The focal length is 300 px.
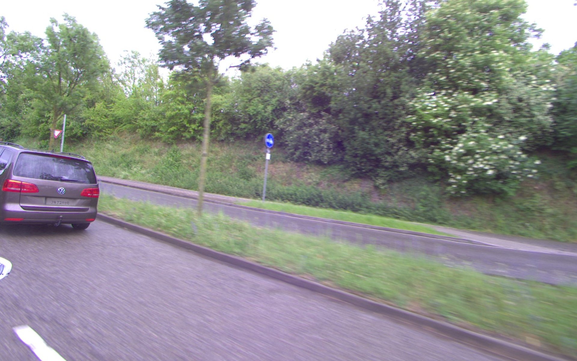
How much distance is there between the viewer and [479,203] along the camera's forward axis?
12.9 m

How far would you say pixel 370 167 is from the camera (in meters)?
14.8

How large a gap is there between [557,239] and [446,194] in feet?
13.4

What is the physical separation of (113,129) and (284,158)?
18.8 meters

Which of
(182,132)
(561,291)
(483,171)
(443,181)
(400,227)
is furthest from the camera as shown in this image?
(182,132)

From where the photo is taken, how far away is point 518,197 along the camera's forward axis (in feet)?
41.1

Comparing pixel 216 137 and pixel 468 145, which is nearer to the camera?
pixel 468 145

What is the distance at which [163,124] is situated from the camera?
22730mm

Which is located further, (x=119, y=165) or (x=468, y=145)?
(x=119, y=165)

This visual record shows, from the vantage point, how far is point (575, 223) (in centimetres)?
1144

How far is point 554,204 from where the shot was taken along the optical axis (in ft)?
39.5

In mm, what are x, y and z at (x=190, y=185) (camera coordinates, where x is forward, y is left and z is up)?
(18657, 6247, 199)

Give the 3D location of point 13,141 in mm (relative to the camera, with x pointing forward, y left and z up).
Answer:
(34181, 31839, 5227)

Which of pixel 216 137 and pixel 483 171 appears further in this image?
pixel 216 137

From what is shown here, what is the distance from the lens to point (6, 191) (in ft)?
16.1

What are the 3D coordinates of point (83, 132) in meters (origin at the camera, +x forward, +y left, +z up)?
(28.12, 19.51, 5.14)

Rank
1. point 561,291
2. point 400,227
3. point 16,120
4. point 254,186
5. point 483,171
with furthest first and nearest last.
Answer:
1. point 16,120
2. point 254,186
3. point 483,171
4. point 400,227
5. point 561,291

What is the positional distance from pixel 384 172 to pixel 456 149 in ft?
11.1

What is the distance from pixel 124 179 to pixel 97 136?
25.8ft

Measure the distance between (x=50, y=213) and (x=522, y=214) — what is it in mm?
15400

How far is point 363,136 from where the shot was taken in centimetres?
1382

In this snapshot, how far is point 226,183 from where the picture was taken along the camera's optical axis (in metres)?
17.8

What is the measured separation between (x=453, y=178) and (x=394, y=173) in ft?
8.38
